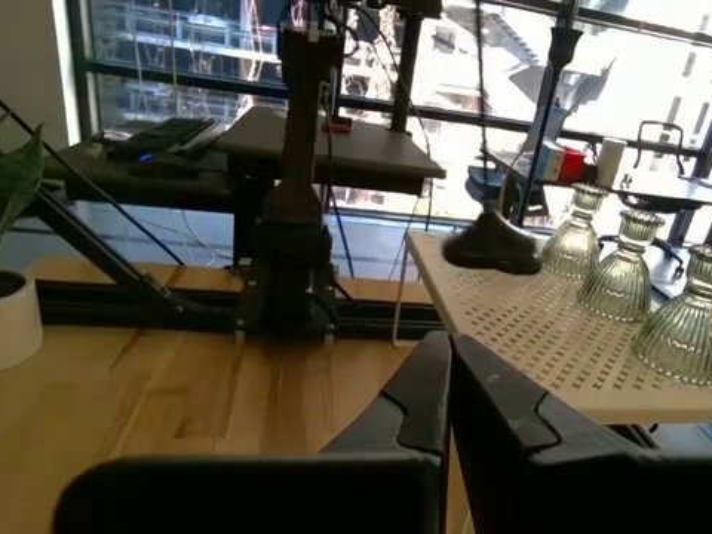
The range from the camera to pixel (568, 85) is 3.2 m.
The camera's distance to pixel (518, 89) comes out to 3.2 m.
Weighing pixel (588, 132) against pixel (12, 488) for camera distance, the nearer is pixel (12, 488).
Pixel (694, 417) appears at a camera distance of 0.3 m.
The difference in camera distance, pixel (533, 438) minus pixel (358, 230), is -3.1 m.
